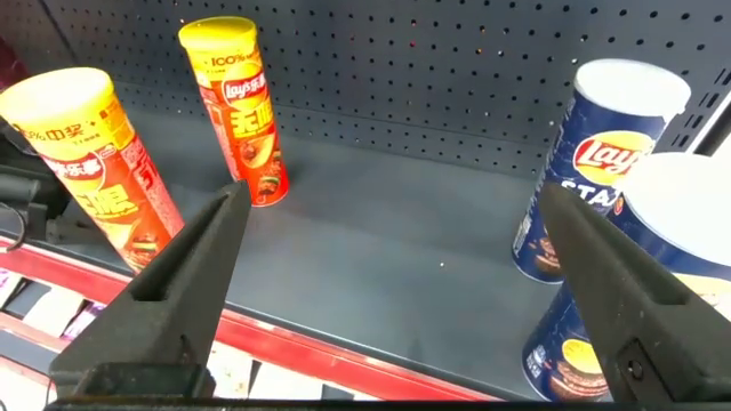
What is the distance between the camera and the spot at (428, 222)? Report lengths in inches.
18.1 inches
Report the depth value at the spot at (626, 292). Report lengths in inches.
3.3 inches
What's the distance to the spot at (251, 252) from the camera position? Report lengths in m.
0.434 meters
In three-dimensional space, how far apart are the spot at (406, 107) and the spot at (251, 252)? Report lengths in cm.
26.9 centimeters
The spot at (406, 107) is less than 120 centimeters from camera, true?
Yes
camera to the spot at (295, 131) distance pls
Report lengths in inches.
23.4 inches
